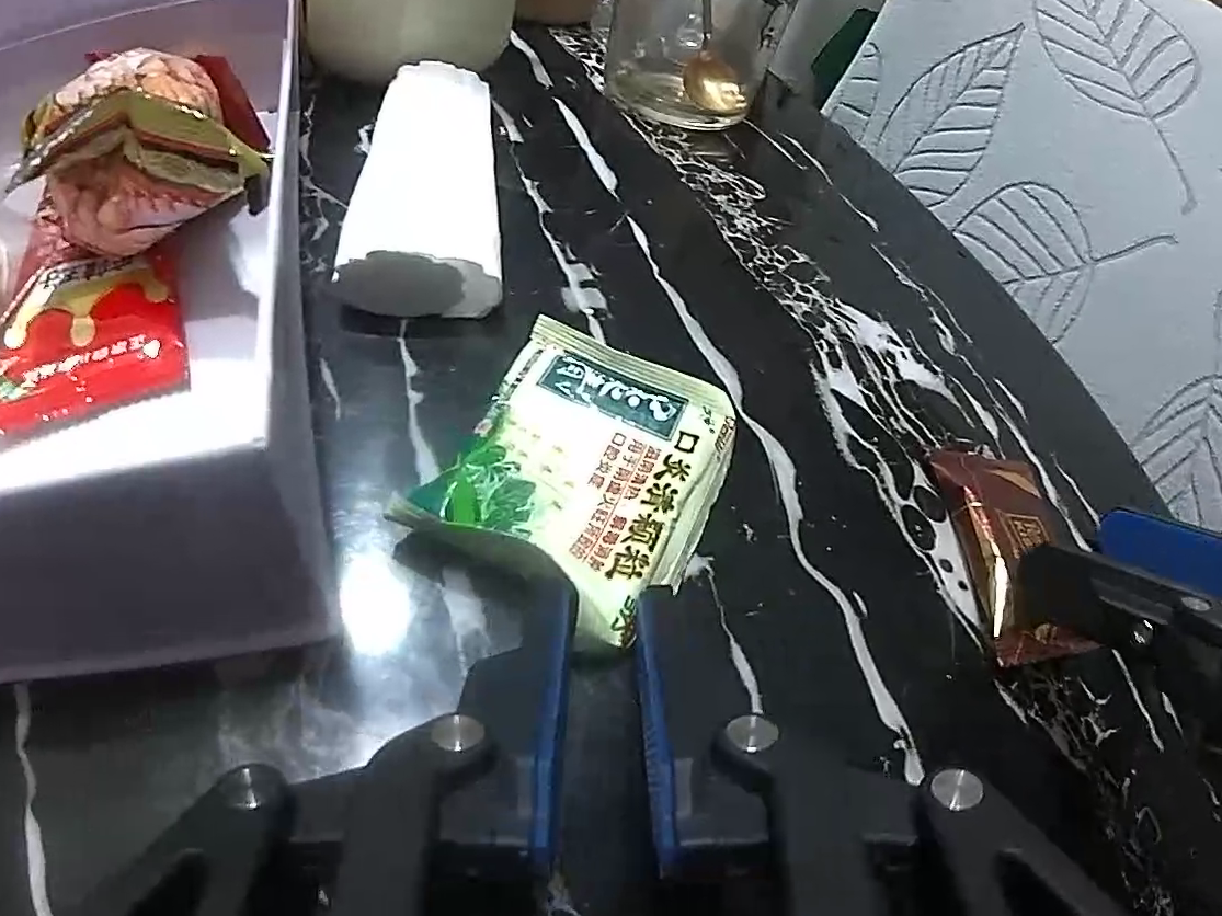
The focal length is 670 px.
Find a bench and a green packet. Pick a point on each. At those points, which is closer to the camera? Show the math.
Bench: at (818, 304), depth ≈ 21.3 cm
Green packet: at (577, 473), depth ≈ 13.5 cm
Comparison: 13.5 < 21.3
Answer: green packet
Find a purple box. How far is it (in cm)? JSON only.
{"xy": [52, 545], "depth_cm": 6.9}
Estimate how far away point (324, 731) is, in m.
0.104
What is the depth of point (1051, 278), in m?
0.278
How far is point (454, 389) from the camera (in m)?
0.159
